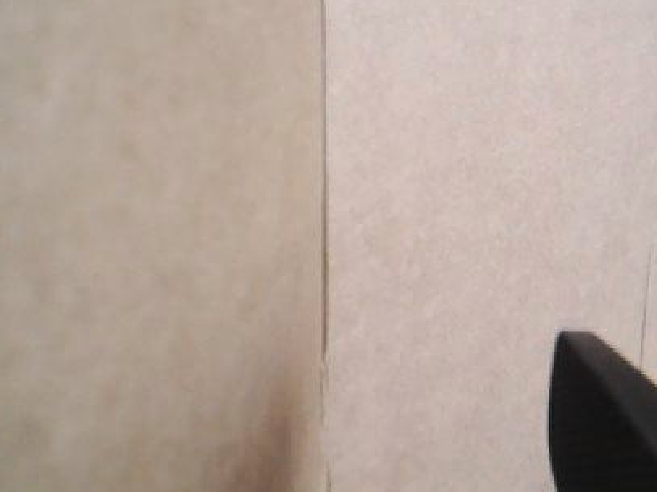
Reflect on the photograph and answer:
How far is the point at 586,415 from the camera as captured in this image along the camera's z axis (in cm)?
10.3

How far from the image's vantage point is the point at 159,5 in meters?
0.112

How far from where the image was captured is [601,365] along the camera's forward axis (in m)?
0.104

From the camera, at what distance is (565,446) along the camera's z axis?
112mm

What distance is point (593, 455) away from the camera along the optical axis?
0.102 meters

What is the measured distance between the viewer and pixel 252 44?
12.6 cm
